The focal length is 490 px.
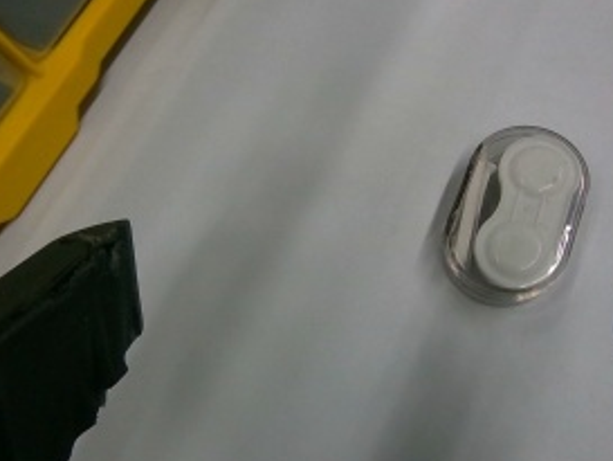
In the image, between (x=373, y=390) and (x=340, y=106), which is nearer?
(x=373, y=390)

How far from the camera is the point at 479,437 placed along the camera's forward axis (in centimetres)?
15.7

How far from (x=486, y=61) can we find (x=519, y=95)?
22mm

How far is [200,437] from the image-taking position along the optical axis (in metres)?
0.17

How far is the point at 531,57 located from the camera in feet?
0.66

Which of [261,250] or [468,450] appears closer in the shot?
[468,450]

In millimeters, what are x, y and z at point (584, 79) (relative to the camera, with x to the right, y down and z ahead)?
(114, -62, 191)

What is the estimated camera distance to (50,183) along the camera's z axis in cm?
22.8

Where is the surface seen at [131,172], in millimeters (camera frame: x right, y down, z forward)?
(-78, -26, 221)

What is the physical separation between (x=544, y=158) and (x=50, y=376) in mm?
159

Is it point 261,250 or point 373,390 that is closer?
point 373,390

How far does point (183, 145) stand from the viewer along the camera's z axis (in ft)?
0.72

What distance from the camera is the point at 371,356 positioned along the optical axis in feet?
0.57

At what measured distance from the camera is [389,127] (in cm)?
20.2

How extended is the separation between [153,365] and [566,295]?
153mm

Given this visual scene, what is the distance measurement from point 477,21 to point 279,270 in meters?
0.14

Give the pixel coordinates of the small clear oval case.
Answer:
(515,214)

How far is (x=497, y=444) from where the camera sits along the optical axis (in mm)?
155
